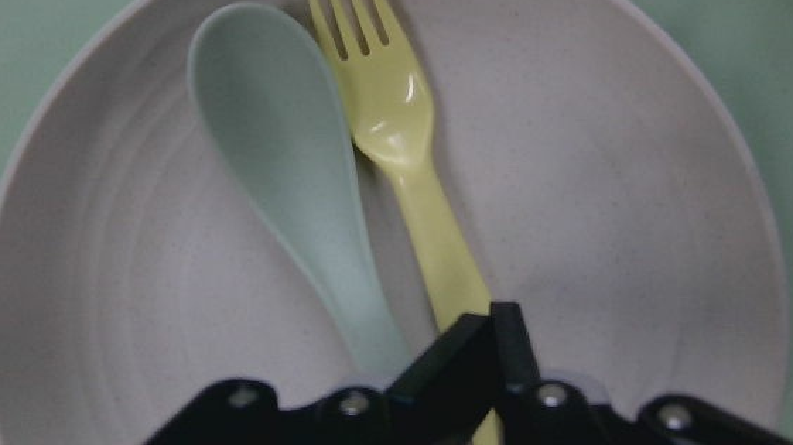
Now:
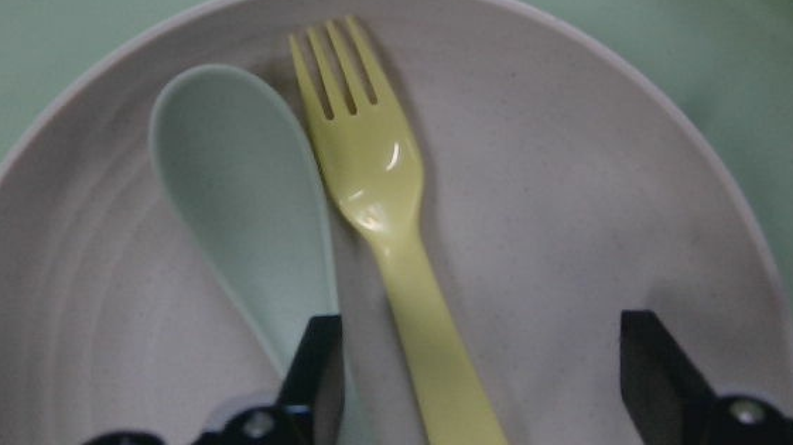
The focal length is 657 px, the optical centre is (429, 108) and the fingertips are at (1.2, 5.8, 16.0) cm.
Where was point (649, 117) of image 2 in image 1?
[644, 50]
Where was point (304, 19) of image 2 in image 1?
out of view
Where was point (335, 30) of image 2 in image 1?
out of view
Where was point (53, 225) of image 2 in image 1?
[88, 163]
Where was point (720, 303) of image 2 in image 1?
[712, 223]
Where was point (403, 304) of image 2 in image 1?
[419, 229]
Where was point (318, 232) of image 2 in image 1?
[344, 162]
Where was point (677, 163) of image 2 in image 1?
[672, 93]
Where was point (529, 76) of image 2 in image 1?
[531, 15]
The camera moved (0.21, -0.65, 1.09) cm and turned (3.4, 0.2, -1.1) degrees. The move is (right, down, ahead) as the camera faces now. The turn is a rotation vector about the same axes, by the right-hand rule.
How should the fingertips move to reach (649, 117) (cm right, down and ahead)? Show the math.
Match in image 1: (644, 50)
Lens distortion: small
Corrected for the turn = (644, 50) rotated by (-3.4, -0.2, 1.1) degrees = (641, 93)
Shift in y = 93 − 117 = -24 px
Pixels from centre = 93 − 108 = -15 px
Depth = (focal length × move down − pixels from centre × move ahead) / shift = (657 × (-0.65) − (-15) × 1.09) / (-24) = (-427.05 − (-16.35)) / (-24) = -410.7 / (-24) = 17.1 cm
Right of the camera = (x − centre x) × depth / focal length = (649 − 429) × 17.1 / 657 = 5.7 cm
Down from the camera = (y − centre y) × depth / focal length = (117 − 108) × 17.1 / 657 = 0.2 cm
From the fingertips = (right, down, depth) − fingertips = (5.7, 0.2, 17.1) − (1.2, 5.8, 16.0) = (4.5, -5.6, 1.1) cm
Between the fingers? no
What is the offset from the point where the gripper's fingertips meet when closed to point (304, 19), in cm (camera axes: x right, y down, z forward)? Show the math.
Match in image 1: out of view, so can't triangulate
Depth by eye ≈ 17.2 cm
Right of the camera = (x − centre x) × depth / focal length = (304 − 429) × 17.2 / 657 = -3.3 cm
Down from the camera = (y − centre y) × depth / focal length = (19 − 108) × 17.2 / 657 = -2.3 cm
From the fingertips = (right, down, depth) − fingertips = (-3.3, -2.3, 17.2) − (1.2, 5.8, 16.0) = (-4.5, -8.1, 1.2) cm
Between the fingers? no
